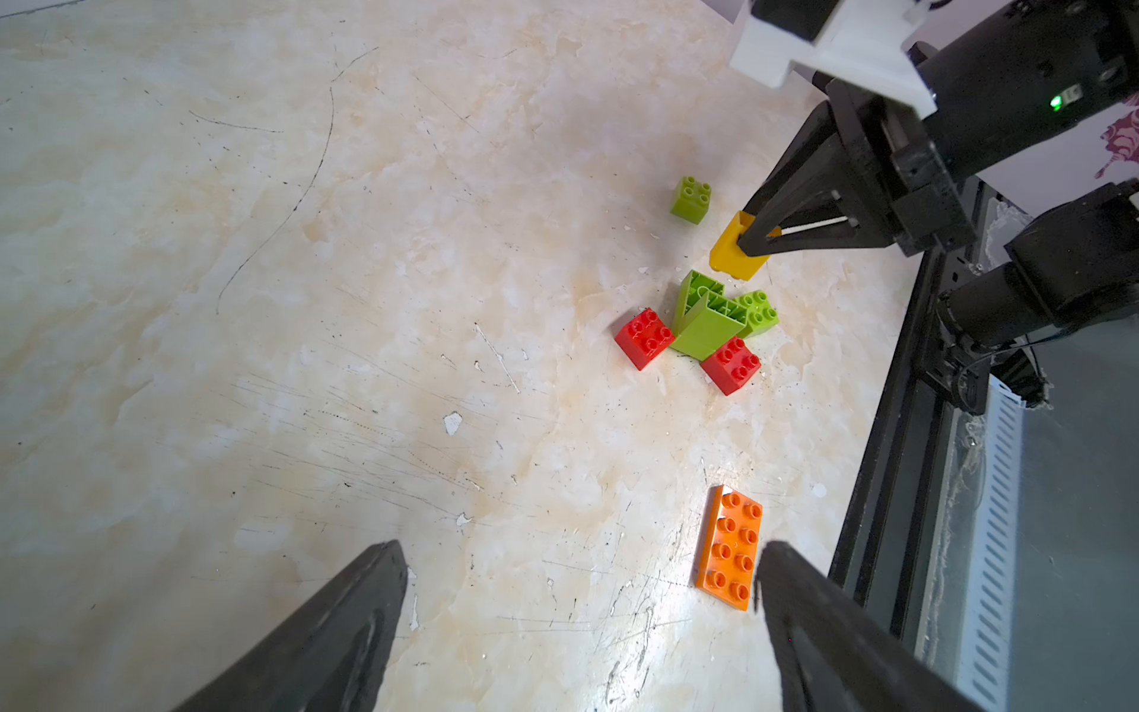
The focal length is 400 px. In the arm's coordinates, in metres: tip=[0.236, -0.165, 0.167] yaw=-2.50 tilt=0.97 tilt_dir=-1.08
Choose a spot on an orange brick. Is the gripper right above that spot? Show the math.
Orange brick: pixel (725, 572)
Where the gripper would land: (513, 567)
Offset right in the image ≈ 0.133 m
Offset up in the image ≈ -0.003 m
Image right, in the arm's axes = (cos(yaw), sin(yaw)) = (cos(-2.50), sin(-2.50)) = (-0.801, -0.598)
Image up, in the arm's axes = (-sin(yaw), cos(yaw)) = (0.598, -0.801)
Move = offset right · image right + offset up · image up = 0.133 · (-0.801, -0.598) + (-0.003) · (0.598, -0.801) = (-0.108, -0.077) m
Goal = tip + move = (0.236, -0.165) + (-0.108, -0.077) = (0.128, -0.242) m
Length of the move = √((-0.108)² + (-0.077)²) = 0.133 m
Lined up (within 0.02 m)? 0.133 ≥ 0.02, so no
